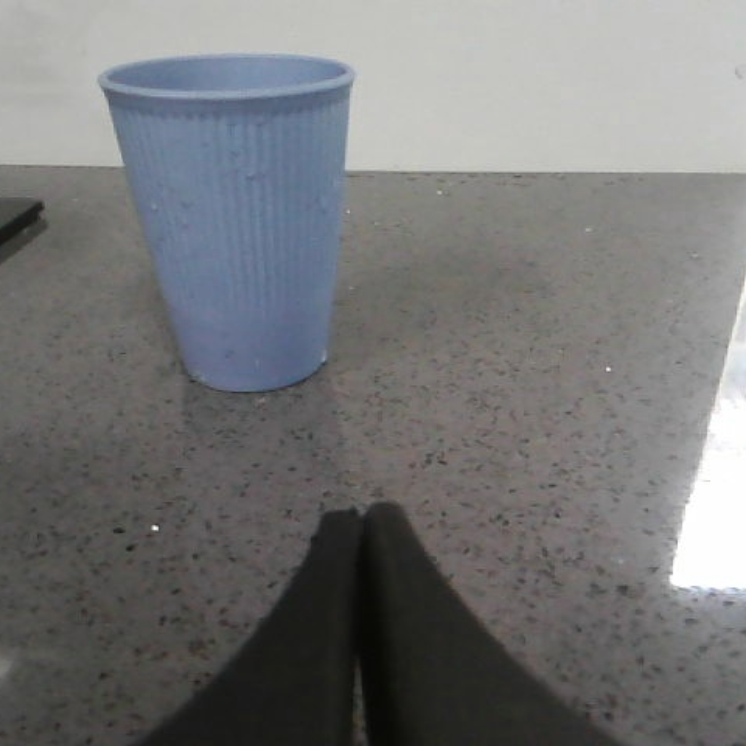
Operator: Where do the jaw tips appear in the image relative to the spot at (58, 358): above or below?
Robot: Below
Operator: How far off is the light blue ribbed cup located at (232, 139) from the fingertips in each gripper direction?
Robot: Left: 3.8 centimeters, up: 5.2 centimeters, forward: 13.3 centimeters
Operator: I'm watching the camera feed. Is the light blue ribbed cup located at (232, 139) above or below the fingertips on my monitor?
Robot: Above
